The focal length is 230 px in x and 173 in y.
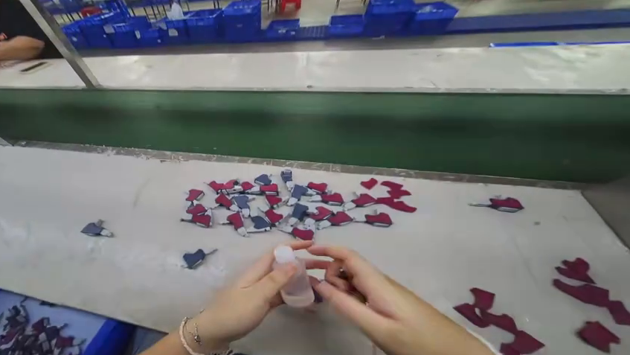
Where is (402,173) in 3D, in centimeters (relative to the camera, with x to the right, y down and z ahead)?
(16.1, -1.0, 56.4)

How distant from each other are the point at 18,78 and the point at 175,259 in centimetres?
151.4

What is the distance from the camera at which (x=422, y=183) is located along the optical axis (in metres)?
0.554

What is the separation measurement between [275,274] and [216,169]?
13.35 inches

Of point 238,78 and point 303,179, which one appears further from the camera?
point 238,78

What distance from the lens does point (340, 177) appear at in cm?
52.3

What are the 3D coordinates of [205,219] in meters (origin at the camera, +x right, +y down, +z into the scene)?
(-0.188, 0.099, 0.375)

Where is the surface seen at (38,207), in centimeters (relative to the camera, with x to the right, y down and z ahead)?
(-59.1, 8.8, 33.6)

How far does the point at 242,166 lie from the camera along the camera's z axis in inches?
19.53

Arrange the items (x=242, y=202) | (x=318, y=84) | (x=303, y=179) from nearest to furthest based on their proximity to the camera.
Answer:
(x=242, y=202)
(x=303, y=179)
(x=318, y=84)

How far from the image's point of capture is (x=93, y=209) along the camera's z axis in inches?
14.18

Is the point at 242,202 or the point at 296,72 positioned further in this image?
the point at 296,72

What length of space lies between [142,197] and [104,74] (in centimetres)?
87.3

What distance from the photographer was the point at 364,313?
0.200m

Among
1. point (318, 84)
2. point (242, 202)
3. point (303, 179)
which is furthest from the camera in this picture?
point (318, 84)

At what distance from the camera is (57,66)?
79.3 centimetres

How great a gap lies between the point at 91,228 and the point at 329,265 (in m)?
0.421

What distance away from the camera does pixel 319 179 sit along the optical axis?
504 mm

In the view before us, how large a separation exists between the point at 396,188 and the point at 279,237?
0.261m

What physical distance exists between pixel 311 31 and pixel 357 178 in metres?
3.435

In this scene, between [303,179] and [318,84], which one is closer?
[303,179]

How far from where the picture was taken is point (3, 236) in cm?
28.3

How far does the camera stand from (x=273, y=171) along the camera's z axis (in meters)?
0.491
